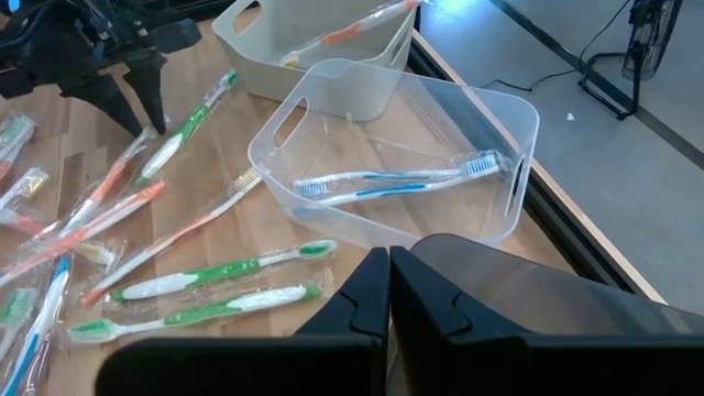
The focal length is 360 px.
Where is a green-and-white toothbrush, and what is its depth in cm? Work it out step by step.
Pixel: (174, 282)
Edge pixels: (112, 297), (337, 245)
Span in the image = sqrt((337 - 112)^2 + (297 - 245)^2) = 231 px
Actual span: about 18.6 cm
Distance = focal length * actual span / span in the image = 360 * 18.6 / 231 = 29.0 cm
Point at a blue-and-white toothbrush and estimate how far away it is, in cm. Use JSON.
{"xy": [42, 323], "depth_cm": 26.7}
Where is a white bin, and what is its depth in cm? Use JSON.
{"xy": [292, 21], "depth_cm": 46.0}
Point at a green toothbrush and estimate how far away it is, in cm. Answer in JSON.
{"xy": [165, 153], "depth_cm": 37.1}
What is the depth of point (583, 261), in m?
0.274
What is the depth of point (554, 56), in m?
1.808
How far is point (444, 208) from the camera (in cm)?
31.7
